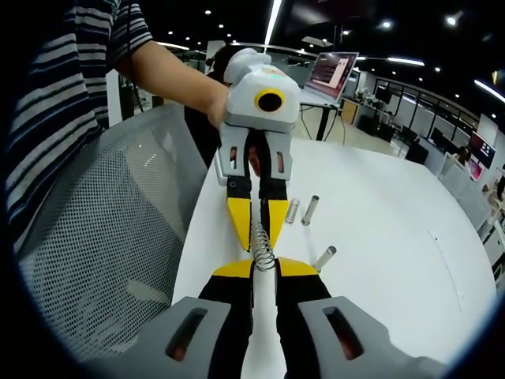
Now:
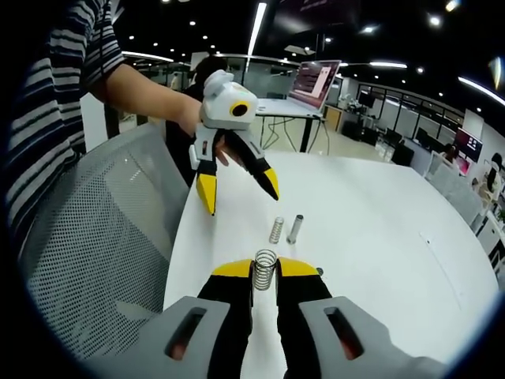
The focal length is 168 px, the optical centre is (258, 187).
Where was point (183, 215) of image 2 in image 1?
[200, 195]
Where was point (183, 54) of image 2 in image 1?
[199, 43]
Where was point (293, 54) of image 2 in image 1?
[311, 46]
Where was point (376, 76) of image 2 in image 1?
[394, 72]
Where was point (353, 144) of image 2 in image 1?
[369, 138]
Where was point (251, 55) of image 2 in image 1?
[268, 45]
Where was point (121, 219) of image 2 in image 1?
[138, 195]
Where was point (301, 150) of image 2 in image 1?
[318, 138]
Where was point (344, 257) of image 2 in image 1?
[356, 244]
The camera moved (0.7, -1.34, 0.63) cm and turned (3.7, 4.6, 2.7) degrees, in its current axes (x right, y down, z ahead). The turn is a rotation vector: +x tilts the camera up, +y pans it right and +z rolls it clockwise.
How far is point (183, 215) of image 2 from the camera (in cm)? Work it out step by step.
Same point in image 1: (200, 195)
Lens distortion: too large to triangulate
Depth by eye ≈ 28.8 cm
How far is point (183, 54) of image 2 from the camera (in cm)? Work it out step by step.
Same point in image 1: (199, 43)
Lens distortion: too large to triangulate
Depth by eye ≈ 366.9 cm
